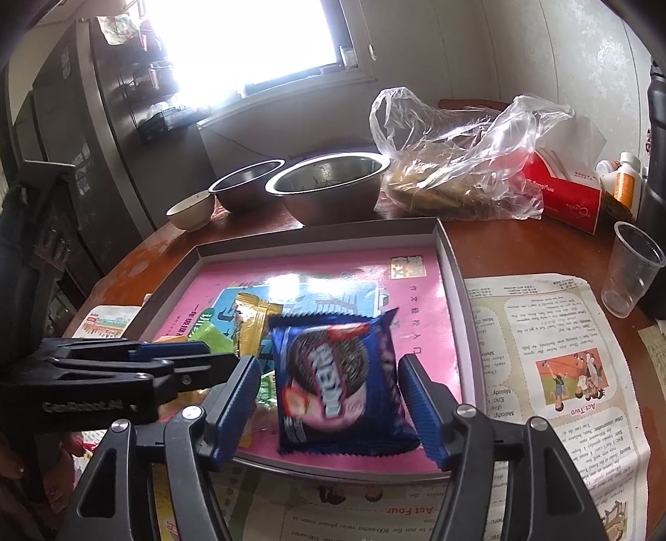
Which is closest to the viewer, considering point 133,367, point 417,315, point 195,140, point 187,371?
point 133,367

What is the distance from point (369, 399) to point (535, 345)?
0.149 meters

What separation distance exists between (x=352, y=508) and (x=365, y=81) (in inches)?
53.44

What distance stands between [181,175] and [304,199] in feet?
3.376

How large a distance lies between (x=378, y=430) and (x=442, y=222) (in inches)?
11.20

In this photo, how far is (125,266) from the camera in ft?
1.562

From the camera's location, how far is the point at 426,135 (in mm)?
309

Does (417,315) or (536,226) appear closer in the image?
(417,315)

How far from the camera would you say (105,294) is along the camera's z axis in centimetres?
39.3

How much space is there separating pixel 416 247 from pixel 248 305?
6.77 inches

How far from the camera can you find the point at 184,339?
0.652 ft

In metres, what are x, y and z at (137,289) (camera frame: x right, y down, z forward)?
(-0.334, 0.025, 0.363)

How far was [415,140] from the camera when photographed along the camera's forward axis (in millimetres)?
308

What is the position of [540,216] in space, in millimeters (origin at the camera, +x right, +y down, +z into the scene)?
(254, -72, 249)

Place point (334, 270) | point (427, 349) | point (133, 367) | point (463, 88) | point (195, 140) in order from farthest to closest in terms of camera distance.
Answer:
1. point (195, 140)
2. point (463, 88)
3. point (334, 270)
4. point (427, 349)
5. point (133, 367)

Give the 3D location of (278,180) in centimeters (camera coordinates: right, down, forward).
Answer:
(-8.1, -13.5, 37.7)

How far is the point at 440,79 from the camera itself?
3.083ft

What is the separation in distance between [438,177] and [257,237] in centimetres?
21.4

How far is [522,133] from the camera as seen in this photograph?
17.3cm

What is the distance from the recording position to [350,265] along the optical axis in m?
0.262

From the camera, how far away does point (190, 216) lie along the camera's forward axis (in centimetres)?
46.1

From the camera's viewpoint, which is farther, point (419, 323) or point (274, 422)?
point (419, 323)
